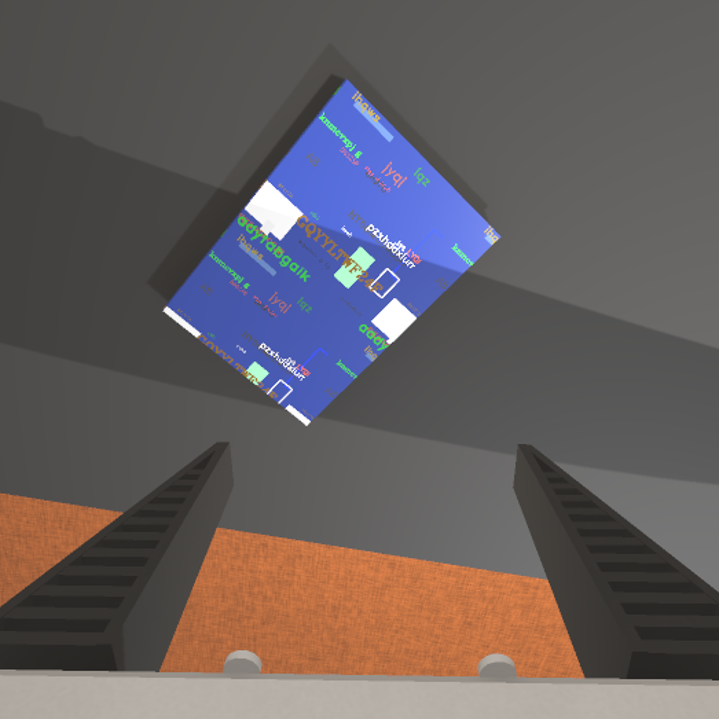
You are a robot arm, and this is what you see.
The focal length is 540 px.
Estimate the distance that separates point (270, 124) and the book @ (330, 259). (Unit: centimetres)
Somewhere around 8.5 cm.
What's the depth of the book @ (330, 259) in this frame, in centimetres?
Roughly 33.3 cm from the viewpoint.
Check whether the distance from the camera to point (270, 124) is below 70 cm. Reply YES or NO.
YES.
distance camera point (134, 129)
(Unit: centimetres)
Close to 32.5 cm.
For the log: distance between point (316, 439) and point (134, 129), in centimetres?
Close to 23.5 cm.
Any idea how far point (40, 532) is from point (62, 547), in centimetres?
It's about 6.2 cm.
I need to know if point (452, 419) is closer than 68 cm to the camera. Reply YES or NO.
YES.
